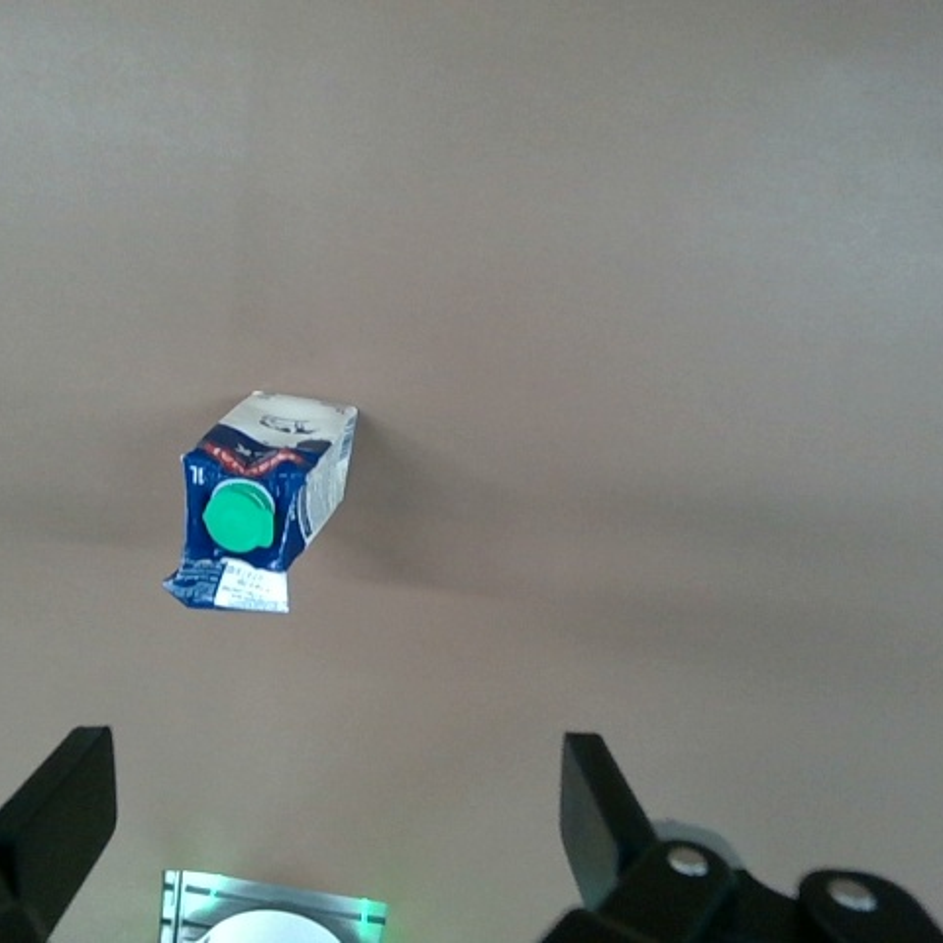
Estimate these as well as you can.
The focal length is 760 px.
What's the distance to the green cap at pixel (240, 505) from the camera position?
Estimated at 35.1 centimeters.
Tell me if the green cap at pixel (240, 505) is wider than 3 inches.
no
